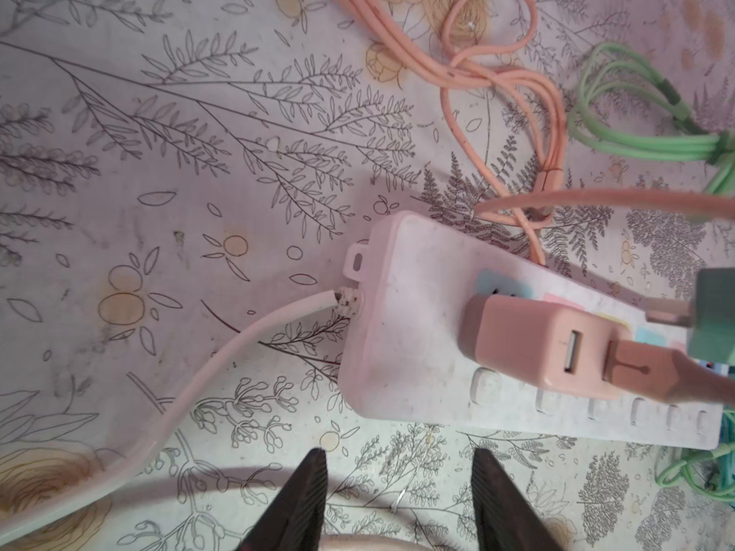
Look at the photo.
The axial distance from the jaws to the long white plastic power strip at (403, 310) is 4.4 centimetres.
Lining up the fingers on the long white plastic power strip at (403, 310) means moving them 0.2 centimetres right and 2.6 centimetres up.
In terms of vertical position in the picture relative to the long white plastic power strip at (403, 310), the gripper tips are further down.
